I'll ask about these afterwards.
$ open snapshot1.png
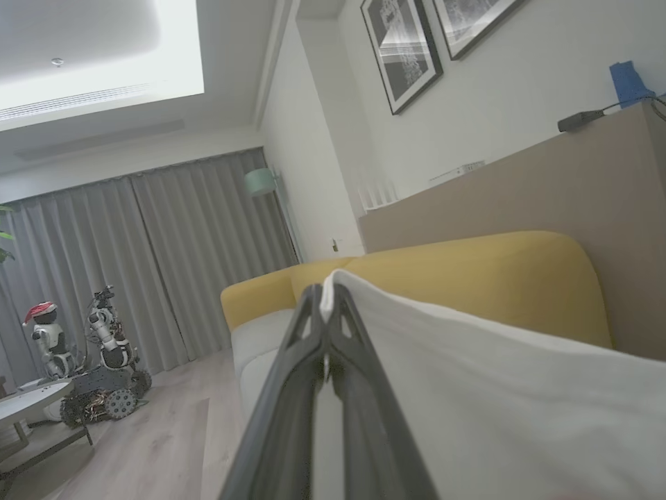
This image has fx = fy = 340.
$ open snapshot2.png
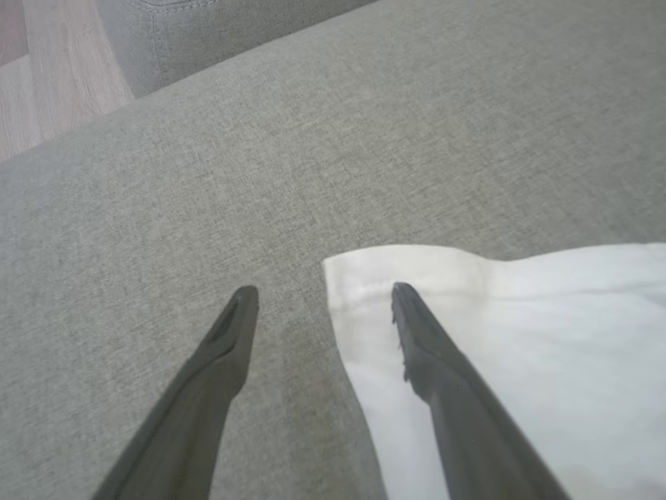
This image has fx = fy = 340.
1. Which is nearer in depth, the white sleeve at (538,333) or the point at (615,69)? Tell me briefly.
The white sleeve at (538,333), I think.
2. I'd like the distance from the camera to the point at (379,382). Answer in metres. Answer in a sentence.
The camera is 0.10 m from the point at (379,382).
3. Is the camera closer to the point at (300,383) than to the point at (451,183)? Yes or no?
Yes
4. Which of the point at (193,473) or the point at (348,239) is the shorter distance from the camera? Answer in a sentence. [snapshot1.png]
Pretty sure it's the point at (193,473).
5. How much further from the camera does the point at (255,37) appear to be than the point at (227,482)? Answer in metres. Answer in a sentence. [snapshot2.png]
The point at (255,37) is 0.18 m farther back.
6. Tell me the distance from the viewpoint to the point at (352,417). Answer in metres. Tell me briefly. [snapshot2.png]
Around 0.10 m.
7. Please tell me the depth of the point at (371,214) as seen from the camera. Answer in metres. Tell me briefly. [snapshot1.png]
About 1.95 m.
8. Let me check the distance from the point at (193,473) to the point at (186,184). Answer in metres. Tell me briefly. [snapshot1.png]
About 2.97 m, straight-line.
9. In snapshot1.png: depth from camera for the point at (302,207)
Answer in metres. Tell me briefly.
Depth: 3.12 m.
